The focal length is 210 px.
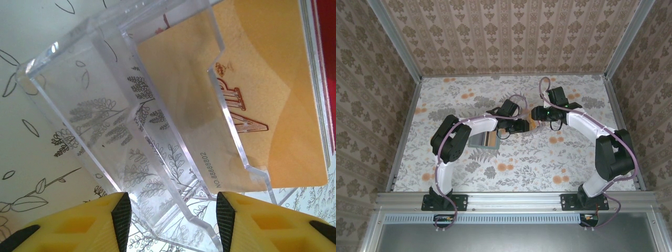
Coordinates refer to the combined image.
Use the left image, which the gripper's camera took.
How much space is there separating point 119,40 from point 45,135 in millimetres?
54

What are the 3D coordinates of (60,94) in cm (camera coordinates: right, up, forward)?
(-4.6, 1.3, 8.5)

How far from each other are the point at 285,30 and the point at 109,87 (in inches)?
2.89

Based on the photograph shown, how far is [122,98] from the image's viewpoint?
101 millimetres

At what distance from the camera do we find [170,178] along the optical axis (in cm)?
12.3

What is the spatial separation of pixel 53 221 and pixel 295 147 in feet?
0.304

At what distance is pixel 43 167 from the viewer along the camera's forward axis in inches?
3.31

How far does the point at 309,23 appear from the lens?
62 millimetres

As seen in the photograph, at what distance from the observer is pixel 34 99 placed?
8.0 centimetres

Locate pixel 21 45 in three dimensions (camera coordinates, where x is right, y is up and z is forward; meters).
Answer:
(-0.055, 0.030, 0.076)

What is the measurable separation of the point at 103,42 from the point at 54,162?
57 millimetres

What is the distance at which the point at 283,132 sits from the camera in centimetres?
8.0

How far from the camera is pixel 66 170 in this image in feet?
0.293

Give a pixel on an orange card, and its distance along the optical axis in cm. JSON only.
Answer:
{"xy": [262, 105], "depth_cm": 7.7}

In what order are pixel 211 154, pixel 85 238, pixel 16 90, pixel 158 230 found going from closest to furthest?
1. pixel 85 238
2. pixel 16 90
3. pixel 211 154
4. pixel 158 230

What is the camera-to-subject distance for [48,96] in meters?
0.082

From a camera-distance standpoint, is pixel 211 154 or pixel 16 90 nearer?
pixel 16 90

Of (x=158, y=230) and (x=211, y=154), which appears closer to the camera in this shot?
(x=211, y=154)
